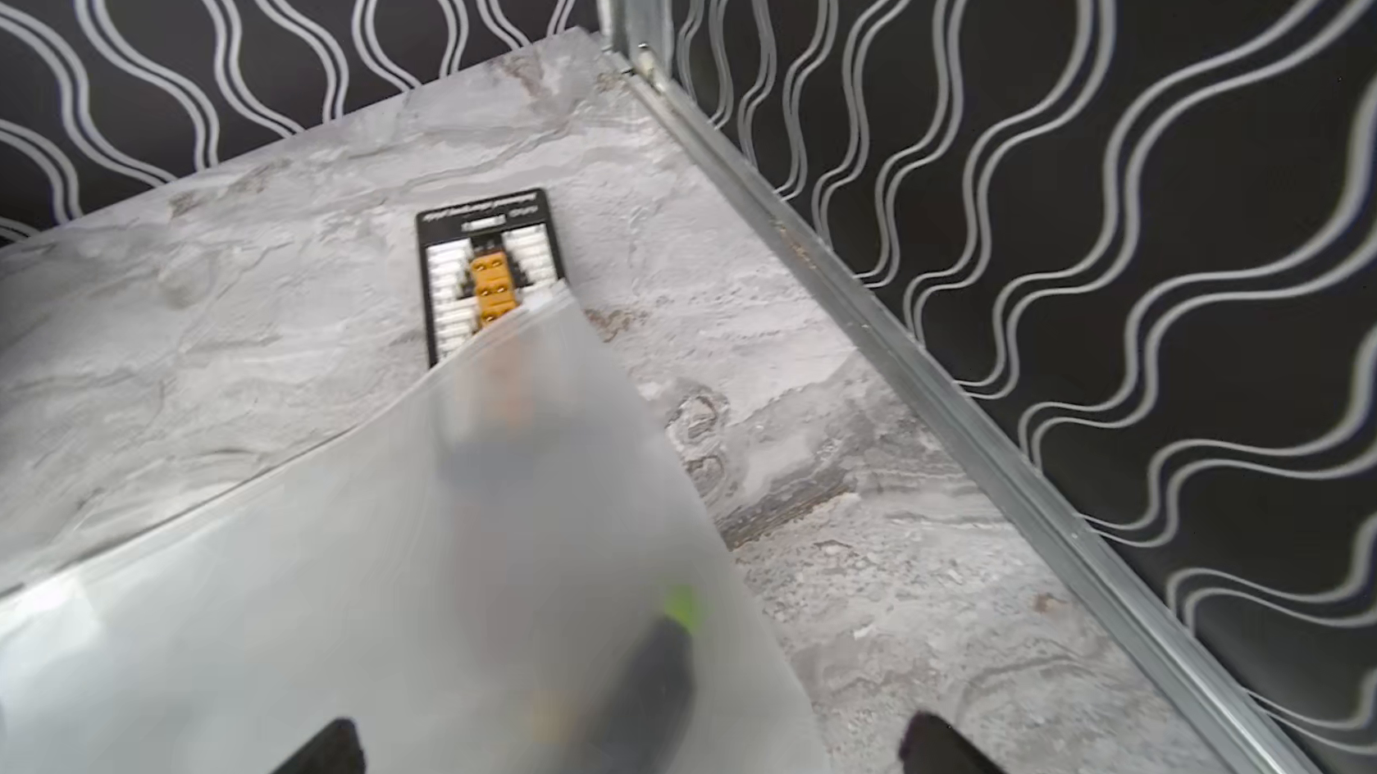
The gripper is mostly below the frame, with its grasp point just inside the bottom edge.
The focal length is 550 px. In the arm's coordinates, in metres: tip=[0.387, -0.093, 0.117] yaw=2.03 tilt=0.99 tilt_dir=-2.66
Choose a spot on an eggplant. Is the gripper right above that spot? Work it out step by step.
Eggplant: pixel (649, 687)
Going straight down, the gripper lands at: (654, 765)
Offset right in the picture ≈ -0.002 m
Offset up in the picture ≈ 0.023 m
Picture right, in the arm's axes = (cos(yaw), sin(yaw)) = (cos(2.03), sin(2.03)) = (-0.443, 0.896)
Picture up, in the arm's axes = (-sin(yaw), cos(yaw)) = (-0.896, -0.443)
Move = offset right × picture right + offset up × picture up = -0.002 × (-0.443, 0.896) + 0.023 × (-0.896, -0.443) = (-0.020, -0.012) m
Target = tip + move = (0.387, -0.093) + (-0.020, -0.012) = (0.367, -0.105) m
Distance to move = √((-0.020)² + (-0.012)²) = 0.023 m
Lined up (within 0.02 m)? 0.023 ≥ 0.02, so no
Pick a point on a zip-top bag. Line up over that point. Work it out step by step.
Zip-top bag: pixel (261, 593)
Going straight down, the gripper lands at: (654, 765)
Offset right in the picture ≈ -0.157 m
Offset up in the picture ≈ 0.055 m
Picture right, in the arm's axes = (cos(yaw), sin(yaw)) = (cos(2.03), sin(2.03)) = (-0.443, 0.896)
Picture up, in the arm's axes = (-sin(yaw), cos(yaw)) = (-0.896, -0.443)
Move = offset right × picture right + offset up × picture up = -0.157 × (-0.443, 0.896) + 0.055 × (-0.896, -0.443) = (0.020, -0.165) m
Target = tip + move = (0.387, -0.093) + (0.020, -0.165) = (0.407, -0.258) m
Distance to move = √(0.020² + (-0.165)²) = 0.166 m
Already lined up (within 0.02 m)? 0.166 ≥ 0.02, so no
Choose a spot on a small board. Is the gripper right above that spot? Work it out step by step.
Small board: pixel (486, 244)
Going straight down, the gripper lands at: (654, 765)
Offset right in the picture ≈ -0.081 m
Offset up in the picture ≈ 0.209 m
Picture right, in the arm's axes = (cos(yaw), sin(yaw)) = (cos(2.03), sin(2.03)) = (-0.443, 0.896)
Picture up, in the arm's axes = (-sin(yaw), cos(yaw)) = (-0.896, -0.443)
Move = offset right × picture right + offset up × picture up = -0.081 × (-0.443, 0.896) + 0.209 × (-0.896, -0.443) = (-0.151, -0.165) m
Target = tip + move = (0.387, -0.093) + (-0.151, -0.165) = (0.236, -0.258) m
Distance to move = √((-0.151)² + (-0.165)²) = 0.224 m
Lined up (within 0.02 m)? 0.224 ≥ 0.02, so no
